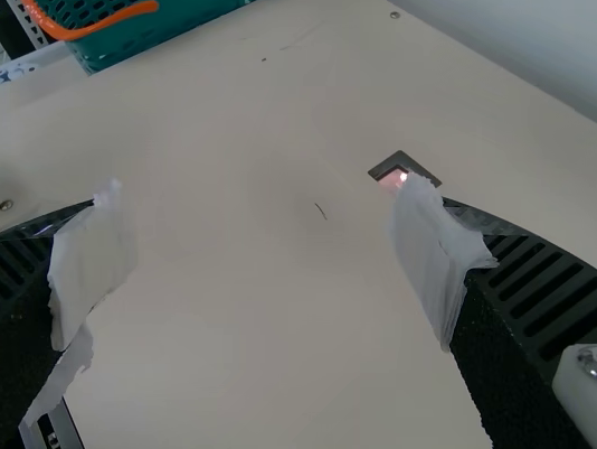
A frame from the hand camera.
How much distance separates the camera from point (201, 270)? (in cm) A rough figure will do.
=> 42 cm
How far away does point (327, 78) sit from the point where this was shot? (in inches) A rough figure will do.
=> 22 in
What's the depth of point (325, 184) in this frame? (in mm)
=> 467 mm
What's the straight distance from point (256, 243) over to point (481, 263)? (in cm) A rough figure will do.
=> 36 cm
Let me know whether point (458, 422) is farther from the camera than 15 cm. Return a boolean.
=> true
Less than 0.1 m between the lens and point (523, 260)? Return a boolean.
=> true
